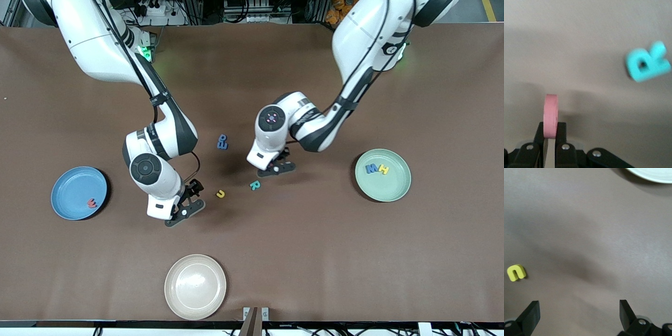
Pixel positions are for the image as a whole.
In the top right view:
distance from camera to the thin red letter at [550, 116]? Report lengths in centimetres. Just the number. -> 14
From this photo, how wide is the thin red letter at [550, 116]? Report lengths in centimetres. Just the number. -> 1
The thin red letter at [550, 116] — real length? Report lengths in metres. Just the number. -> 0.03
